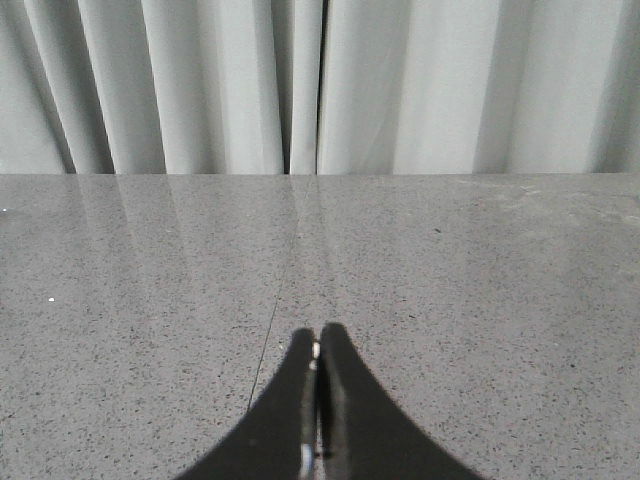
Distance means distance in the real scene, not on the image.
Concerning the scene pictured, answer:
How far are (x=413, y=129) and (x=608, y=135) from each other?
0.277 metres

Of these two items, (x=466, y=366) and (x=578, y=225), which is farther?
(x=578, y=225)

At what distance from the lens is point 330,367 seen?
91 mm

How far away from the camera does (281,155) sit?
0.772 meters

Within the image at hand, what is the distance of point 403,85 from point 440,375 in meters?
0.472

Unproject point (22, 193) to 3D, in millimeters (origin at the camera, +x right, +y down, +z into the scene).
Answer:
(-431, -51, 728)

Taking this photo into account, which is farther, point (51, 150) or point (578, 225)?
point (51, 150)

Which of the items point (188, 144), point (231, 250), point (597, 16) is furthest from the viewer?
point (188, 144)

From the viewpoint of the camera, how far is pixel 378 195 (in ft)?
2.227

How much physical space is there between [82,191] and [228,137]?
22.8 cm

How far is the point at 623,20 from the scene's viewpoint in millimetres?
634

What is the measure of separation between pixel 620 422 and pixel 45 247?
1.901 feet

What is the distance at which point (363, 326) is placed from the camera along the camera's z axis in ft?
1.392

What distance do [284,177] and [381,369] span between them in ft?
1.419

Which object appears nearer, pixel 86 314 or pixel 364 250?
pixel 86 314

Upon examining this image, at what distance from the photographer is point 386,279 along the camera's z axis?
19.29 inches

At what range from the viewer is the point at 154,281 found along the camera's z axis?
499 mm

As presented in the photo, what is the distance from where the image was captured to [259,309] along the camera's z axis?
452mm

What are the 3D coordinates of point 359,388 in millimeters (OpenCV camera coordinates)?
(7, 27, 84)

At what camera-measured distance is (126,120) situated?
77.8cm

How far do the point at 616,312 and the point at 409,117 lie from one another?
406 mm

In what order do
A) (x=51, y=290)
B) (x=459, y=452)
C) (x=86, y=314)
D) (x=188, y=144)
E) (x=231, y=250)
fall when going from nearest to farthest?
(x=459, y=452) → (x=86, y=314) → (x=51, y=290) → (x=231, y=250) → (x=188, y=144)

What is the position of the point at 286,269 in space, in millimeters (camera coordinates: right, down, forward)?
(-32, 43, 512)
